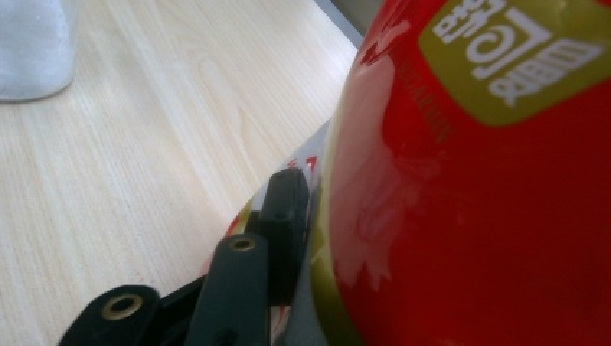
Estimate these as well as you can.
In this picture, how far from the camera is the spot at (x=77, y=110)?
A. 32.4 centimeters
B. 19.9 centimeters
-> B. 19.9 centimeters
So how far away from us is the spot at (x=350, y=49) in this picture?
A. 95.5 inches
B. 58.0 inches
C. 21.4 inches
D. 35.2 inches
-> C. 21.4 inches
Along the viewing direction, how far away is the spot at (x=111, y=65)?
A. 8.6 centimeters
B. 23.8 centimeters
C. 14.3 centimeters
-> B. 23.8 centimeters
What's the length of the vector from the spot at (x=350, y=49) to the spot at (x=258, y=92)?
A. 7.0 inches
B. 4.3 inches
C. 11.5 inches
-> C. 11.5 inches
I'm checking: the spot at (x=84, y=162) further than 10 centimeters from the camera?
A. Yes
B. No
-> A. Yes
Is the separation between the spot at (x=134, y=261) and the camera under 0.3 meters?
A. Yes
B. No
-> A. Yes
